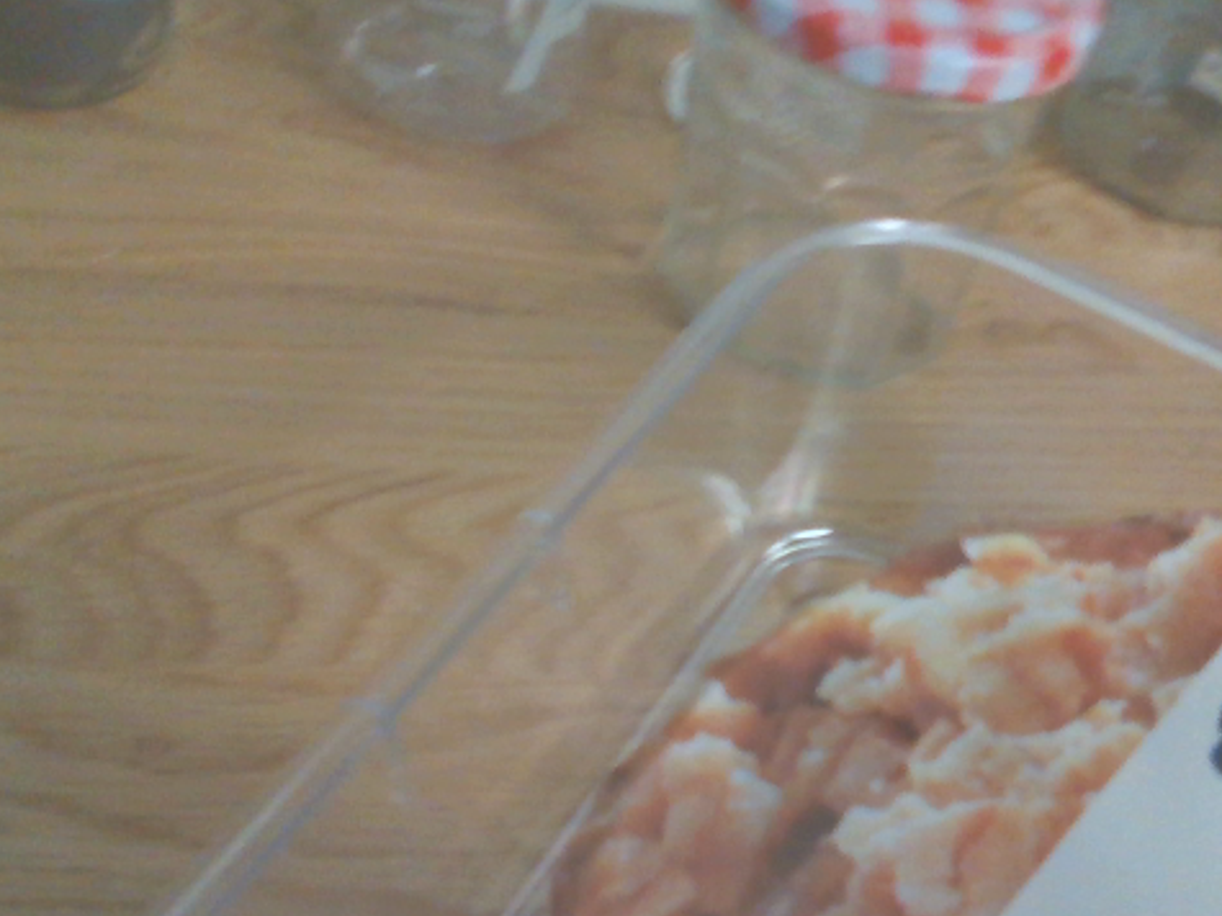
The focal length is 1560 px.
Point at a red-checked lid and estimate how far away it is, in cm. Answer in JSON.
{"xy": [958, 16], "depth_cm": 30.1}
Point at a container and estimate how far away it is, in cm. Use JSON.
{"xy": [448, 29], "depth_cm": 37.3}
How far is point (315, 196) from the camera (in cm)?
36.8
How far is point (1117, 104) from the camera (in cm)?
42.5
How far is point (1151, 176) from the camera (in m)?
0.433
